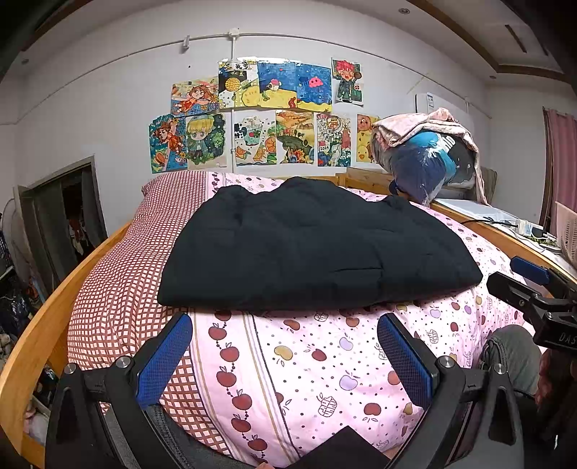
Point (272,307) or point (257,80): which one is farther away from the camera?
Point (257,80)
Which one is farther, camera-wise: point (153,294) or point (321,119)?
Point (321,119)
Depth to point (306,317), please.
10.4 inches
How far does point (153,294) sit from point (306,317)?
8.0 inches
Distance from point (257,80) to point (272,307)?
53.5 inches
